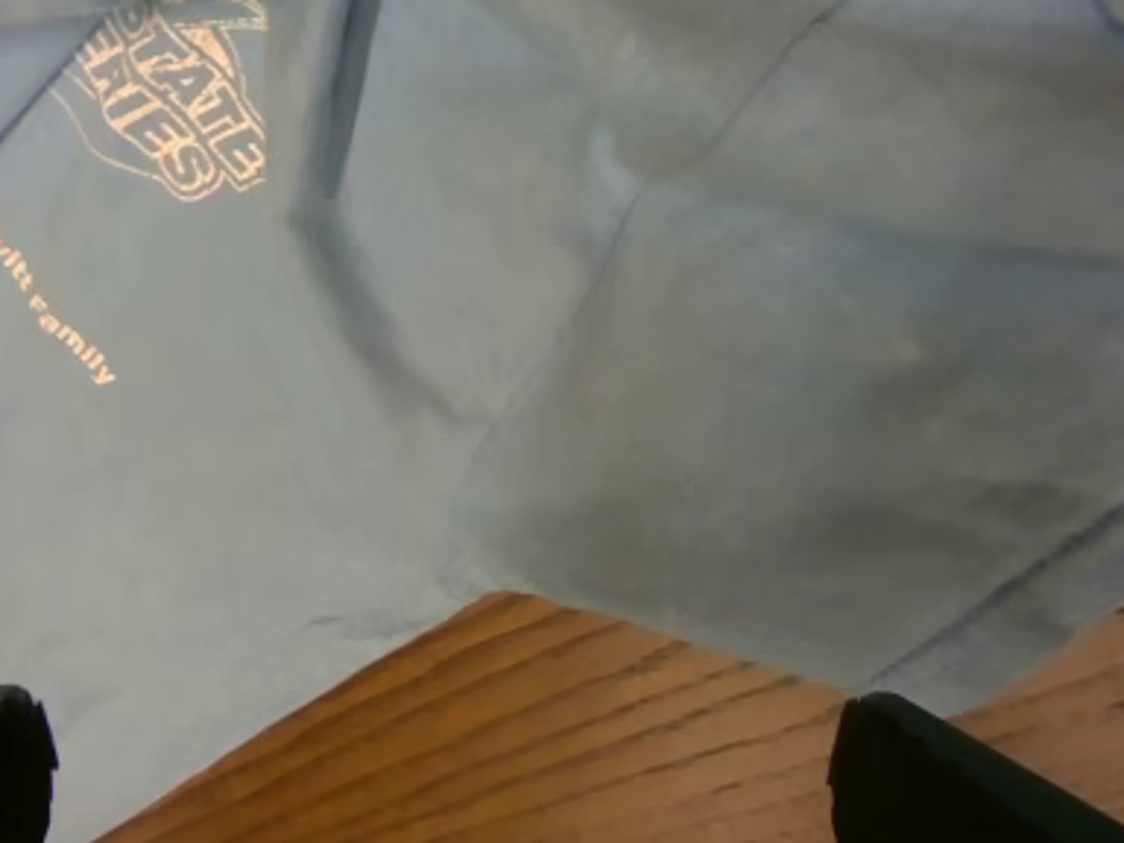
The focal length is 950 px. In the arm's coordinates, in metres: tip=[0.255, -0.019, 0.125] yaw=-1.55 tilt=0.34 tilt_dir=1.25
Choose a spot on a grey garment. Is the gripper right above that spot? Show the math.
Grey garment: pixel (677, 250)
Spot straight below the gripper: (628, 371)
Error right in the picture ≈ 0.009 m
Error up in the picture ≈ 0.028 m
Picture right, in the arm's axes = (cos(yaw), sin(yaw)) = (cos(-1.55), sin(-1.55)) = (0.021, -1.000)
Picture up, in the arm's axes = (-sin(yaw), cos(yaw)) = (1.000, 0.021)
Move = error right * picture right + error up * picture up = 0.009 * (0.021, -1.000) + 0.028 * (1.000, 0.021) = (0.028, -0.008) m
Goal = tip + move = (0.255, -0.019) + (0.028, -0.008) = (0.283, -0.027) m
Length of the move = sqrt(0.028^2 + (-0.008)^2) = 0.029 m
Lined up (within 0.02 m)? 0.029 >= 0.02, so no
